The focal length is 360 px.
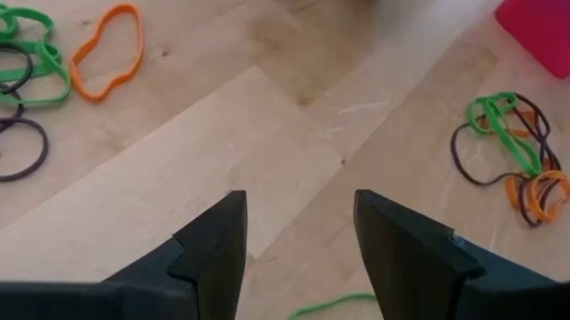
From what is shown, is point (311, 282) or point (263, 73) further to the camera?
point (263, 73)

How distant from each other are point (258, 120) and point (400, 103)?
12.8 cm

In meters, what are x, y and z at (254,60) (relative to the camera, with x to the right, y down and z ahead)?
(-0.022, -0.071, 0.256)

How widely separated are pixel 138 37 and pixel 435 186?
23.4cm

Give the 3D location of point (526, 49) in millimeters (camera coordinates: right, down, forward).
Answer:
(277, -128, 423)

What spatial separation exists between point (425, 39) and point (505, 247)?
0.198 meters

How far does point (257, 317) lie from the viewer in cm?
18.6

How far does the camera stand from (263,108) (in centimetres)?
24.2

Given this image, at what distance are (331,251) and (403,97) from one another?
0.153 meters

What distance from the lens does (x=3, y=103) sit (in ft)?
0.582

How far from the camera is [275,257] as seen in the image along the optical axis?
203 mm

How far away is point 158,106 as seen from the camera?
21.2 cm

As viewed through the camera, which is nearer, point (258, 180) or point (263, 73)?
point (258, 180)

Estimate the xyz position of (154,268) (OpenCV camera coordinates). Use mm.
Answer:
(-22, 19, 61)

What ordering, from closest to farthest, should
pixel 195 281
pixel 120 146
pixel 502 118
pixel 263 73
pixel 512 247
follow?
1. pixel 195 281
2. pixel 120 146
3. pixel 263 73
4. pixel 512 247
5. pixel 502 118

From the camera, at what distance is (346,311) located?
206 mm

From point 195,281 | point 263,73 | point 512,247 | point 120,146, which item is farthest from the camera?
point 512,247

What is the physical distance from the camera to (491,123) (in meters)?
0.320

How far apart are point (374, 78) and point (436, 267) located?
252 millimetres

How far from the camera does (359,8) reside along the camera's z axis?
0.331 metres

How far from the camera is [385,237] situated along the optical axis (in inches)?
3.38

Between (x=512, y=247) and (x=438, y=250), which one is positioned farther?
(x=512, y=247)

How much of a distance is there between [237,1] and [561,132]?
34.4 cm
